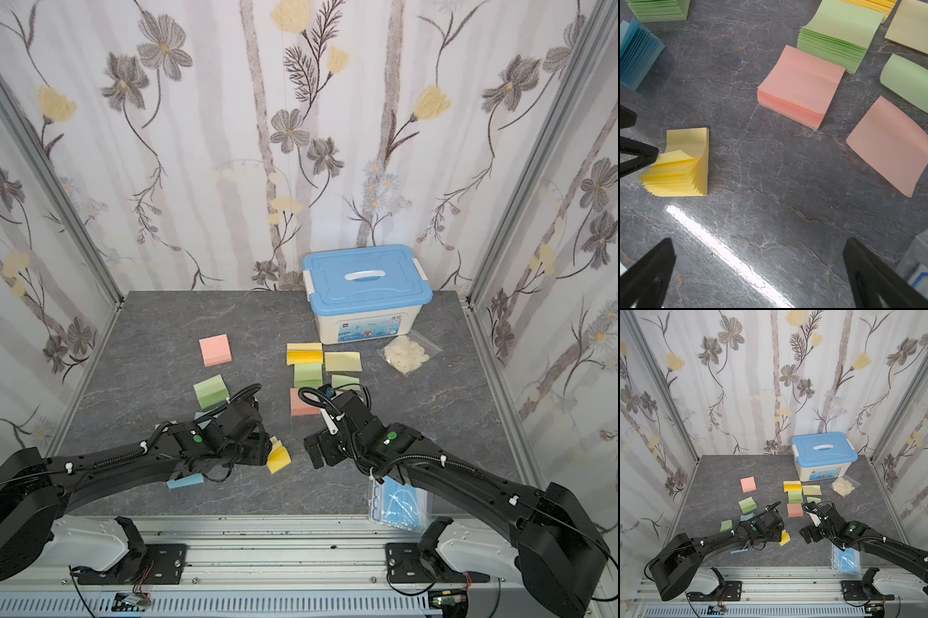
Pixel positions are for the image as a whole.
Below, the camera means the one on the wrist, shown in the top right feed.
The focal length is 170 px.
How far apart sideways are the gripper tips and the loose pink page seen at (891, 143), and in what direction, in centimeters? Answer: right by 14.0 cm
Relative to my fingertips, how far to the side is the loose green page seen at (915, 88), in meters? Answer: right by 0.174 m
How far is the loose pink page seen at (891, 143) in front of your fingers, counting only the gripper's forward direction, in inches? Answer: about 4.2 in
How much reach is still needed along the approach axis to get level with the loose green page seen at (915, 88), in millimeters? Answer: about 141 mm
